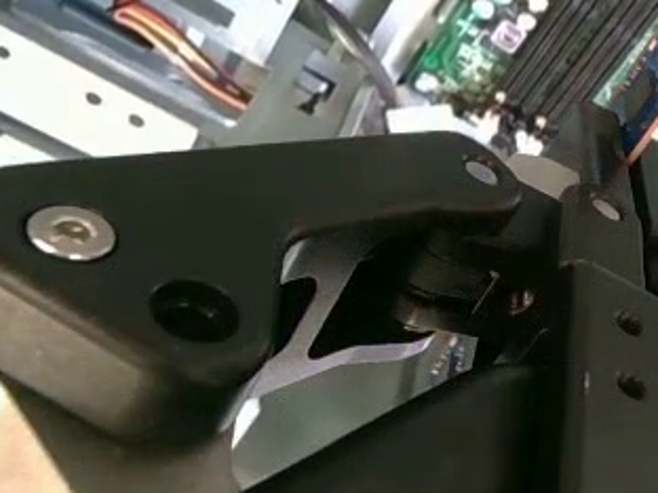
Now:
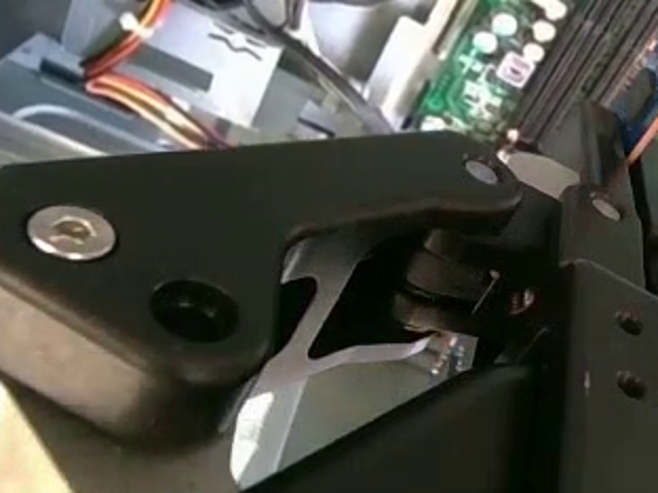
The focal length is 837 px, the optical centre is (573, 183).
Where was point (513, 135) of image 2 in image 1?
[500, 98]
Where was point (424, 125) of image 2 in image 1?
[420, 87]
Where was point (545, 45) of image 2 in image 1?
[537, 15]
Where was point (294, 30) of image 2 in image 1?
out of view
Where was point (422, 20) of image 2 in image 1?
out of view
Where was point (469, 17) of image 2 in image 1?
out of view
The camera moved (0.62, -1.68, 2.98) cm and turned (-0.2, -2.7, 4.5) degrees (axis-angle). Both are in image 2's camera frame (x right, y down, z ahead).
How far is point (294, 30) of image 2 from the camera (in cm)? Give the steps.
In image 1: out of view, so can't triangulate
Estimated depth ≈ 26.6 cm
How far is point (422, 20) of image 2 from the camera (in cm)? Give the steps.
In image 1: out of view, so can't triangulate
Estimated depth ≈ 31.2 cm
